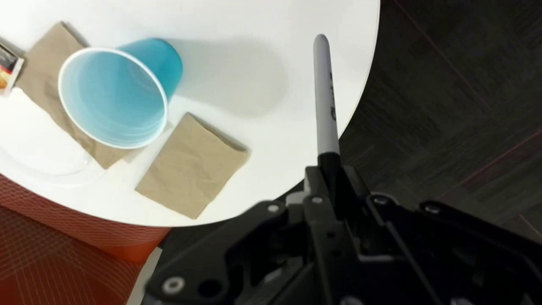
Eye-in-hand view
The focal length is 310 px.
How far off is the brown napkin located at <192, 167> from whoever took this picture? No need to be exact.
It's roughly 46 cm from the lens.
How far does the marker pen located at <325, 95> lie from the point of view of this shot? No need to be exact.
Maybe 18 cm.
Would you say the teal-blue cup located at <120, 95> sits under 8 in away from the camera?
no
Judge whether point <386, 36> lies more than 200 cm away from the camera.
no
